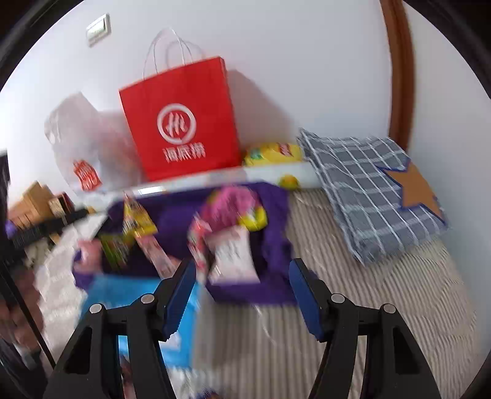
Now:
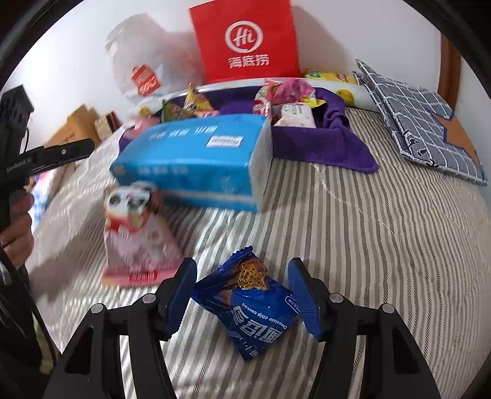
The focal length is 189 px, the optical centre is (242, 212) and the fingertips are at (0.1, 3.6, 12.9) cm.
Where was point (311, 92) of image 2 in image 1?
[248, 206]
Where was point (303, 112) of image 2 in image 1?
[239, 253]
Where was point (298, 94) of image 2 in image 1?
[235, 212]
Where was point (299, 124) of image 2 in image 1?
[236, 273]
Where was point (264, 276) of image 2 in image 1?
out of view
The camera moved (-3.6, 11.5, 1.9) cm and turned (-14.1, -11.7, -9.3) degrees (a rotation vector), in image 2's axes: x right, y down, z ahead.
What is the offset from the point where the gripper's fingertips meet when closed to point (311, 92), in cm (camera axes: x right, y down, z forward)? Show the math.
Same point in image 1: (248, 206)
Lens distortion: too large to triangulate
Depth by eye: about 22.8 cm
Right of the camera: about 10.3 cm
Down from the camera: about -18.0 cm
From the fingertips = (right, down, depth) - fingertips = (10.3, -18.0, 22.8) - (0.1, 3.6, 12.9) = (10.2, -21.6, 9.9) cm
Would closing now pinch that exact spot? no
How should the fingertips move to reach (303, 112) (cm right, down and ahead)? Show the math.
Same point in image 1: (239, 253)
Lens distortion: too large to triangulate
Depth by eye: about 19.3 cm
Right of the camera: about 7.2 cm
Down from the camera: about -11.9 cm
From the fingertips = (right, down, depth) - fingertips = (7.2, -11.9, 19.3) - (0.1, 3.6, 12.9) = (7.1, -15.5, 6.4) cm
Would closing now pinch that exact spot? no
